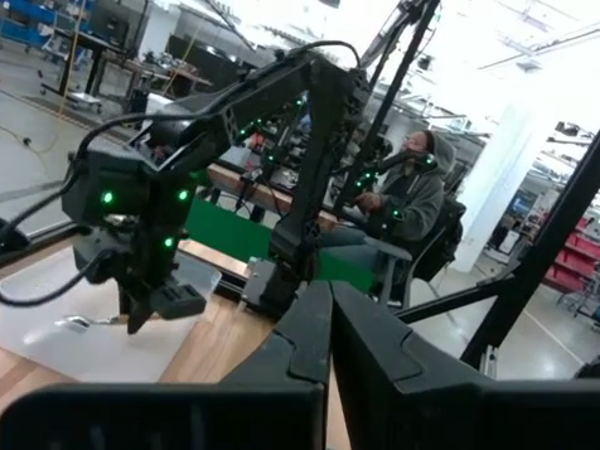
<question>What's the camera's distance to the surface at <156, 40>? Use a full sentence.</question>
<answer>Relative to the camera, the surface at <156, 40> sits at a depth of 4820 millimetres.</answer>
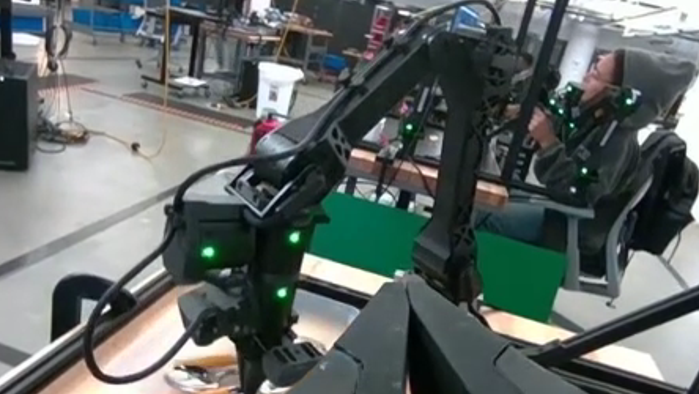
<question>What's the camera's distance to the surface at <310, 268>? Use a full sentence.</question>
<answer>Relative to the camera, the surface at <310, 268> sits at a depth of 829 millimetres.</answer>
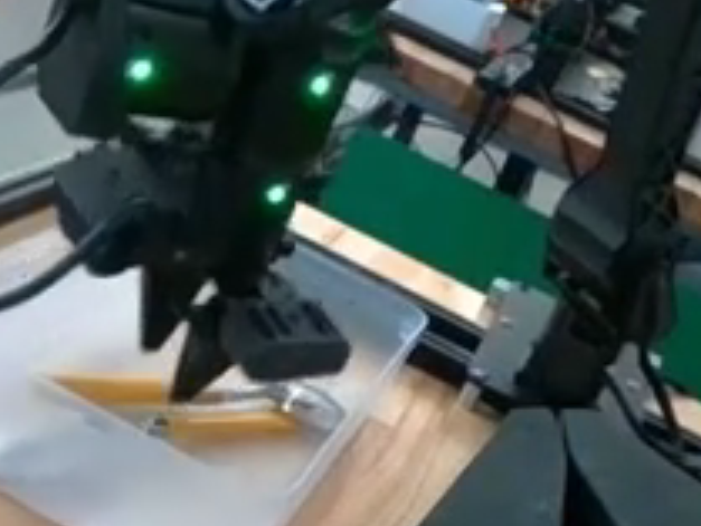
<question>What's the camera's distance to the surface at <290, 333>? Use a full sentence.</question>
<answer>Relative to the camera, the surface at <290, 333> sits at a depth of 502 millimetres.</answer>
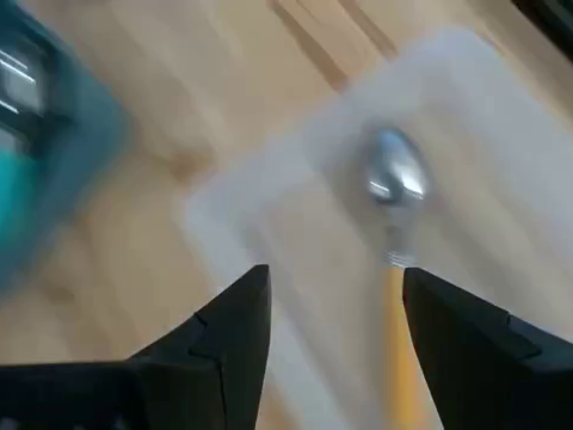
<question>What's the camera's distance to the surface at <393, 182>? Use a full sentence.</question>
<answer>Relative to the camera, the surface at <393, 182> sits at a depth of 247 millimetres.</answer>
